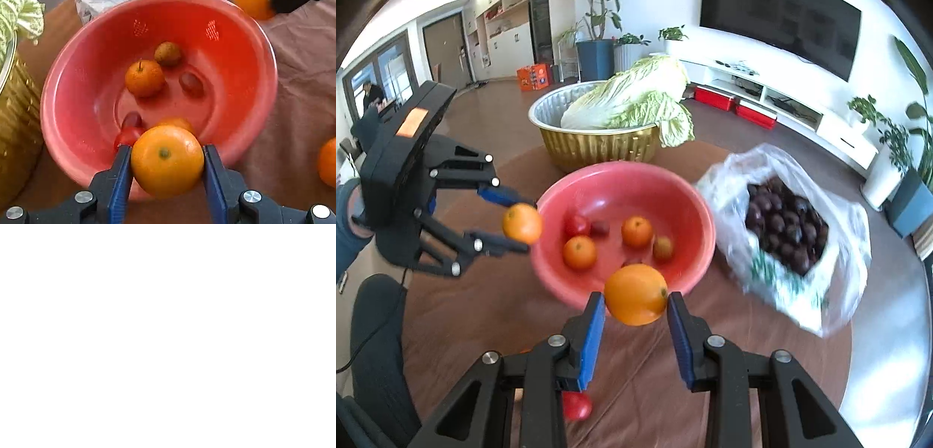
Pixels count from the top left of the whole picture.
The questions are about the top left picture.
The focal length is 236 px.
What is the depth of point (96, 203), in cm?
7.3
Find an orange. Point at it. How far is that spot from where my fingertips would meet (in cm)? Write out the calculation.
Where the fingertips would meet: at (166, 154), depth ≈ 13.1 cm
Orange: at (167, 160), depth ≈ 9.7 cm
Ahead = object depth - fingertip depth = 9.7 - 13.1 = -3.4 cm
Right of the fingertips ≈ 0.1 cm
Down from the fingertips ≈ -0.6 cm
Total distance = √(ahead² + right² + down²) = √((-3.4)² + 0.1² + (-0.6)²) = 3.5 cm
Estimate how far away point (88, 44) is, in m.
0.228
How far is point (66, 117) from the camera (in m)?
0.187
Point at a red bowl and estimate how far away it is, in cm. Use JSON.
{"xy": [82, 61], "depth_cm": 22.5}
